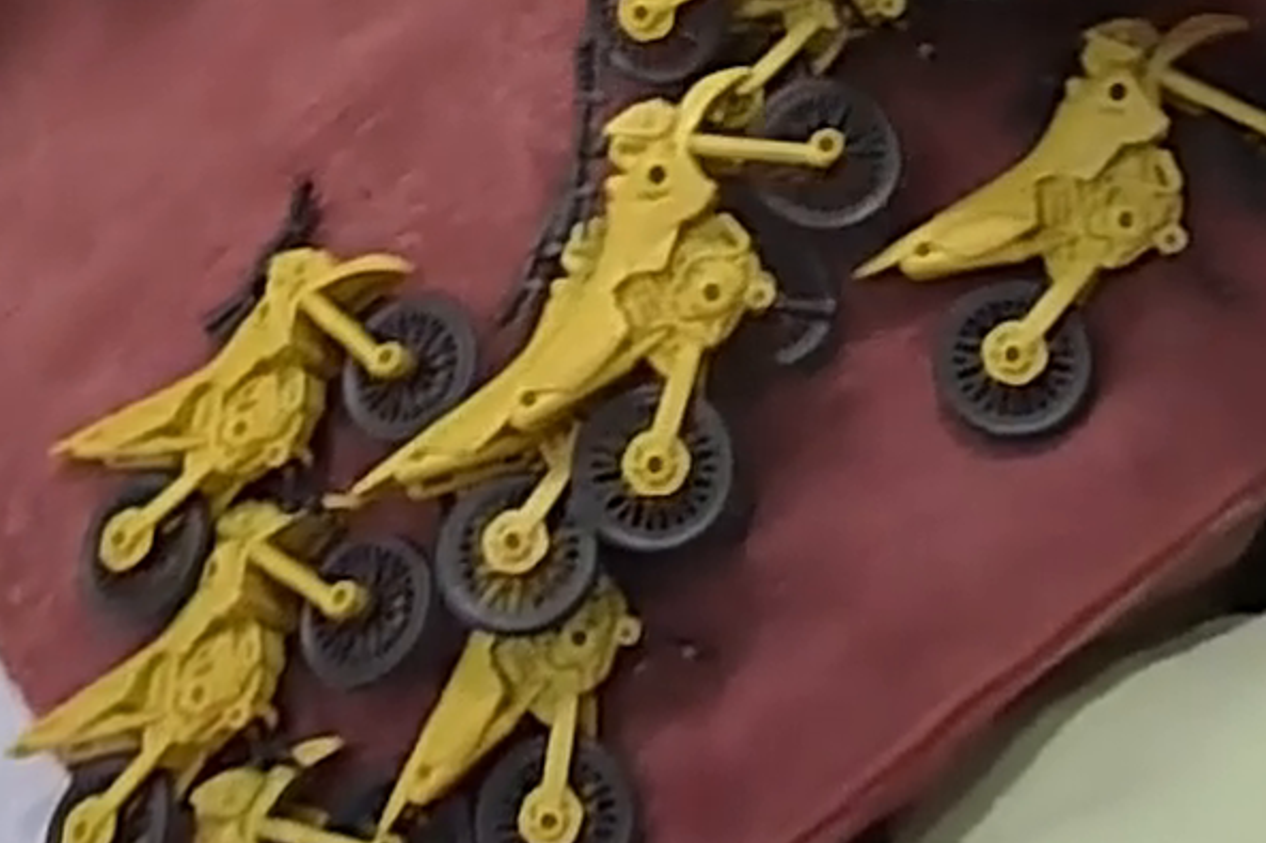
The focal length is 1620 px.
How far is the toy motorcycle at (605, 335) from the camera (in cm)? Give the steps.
Endpoints: (828, 125), (474, 629)
Physical size ≈ 14.6 cm
Apparent size = √((828 - 474)² + (629 - 125)²) = 616 px
Distance = focal length · physical size / apparent size = 1620 · 14.6 / 616 = 38.4 cm
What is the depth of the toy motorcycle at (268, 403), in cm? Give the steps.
Endpoints: (409, 262), (99, 599)
Physical size ≈ 11.9 cm
Apparent size = √((409 - 99)² + (599 - 262)²) = 458 px
Distance = focal length · physical size / apparent size = 1620 · 11.9 / 458 = 42.1 cm
